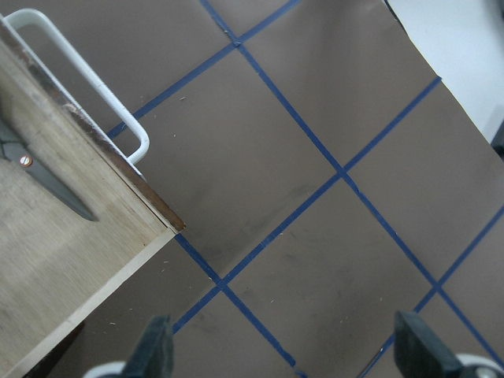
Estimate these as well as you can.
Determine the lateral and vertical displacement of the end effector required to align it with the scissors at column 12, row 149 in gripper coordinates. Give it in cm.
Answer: 23.2 centimeters to the left / 7.7 centimeters up
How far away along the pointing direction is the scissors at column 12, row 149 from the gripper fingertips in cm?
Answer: 17.7 centimeters
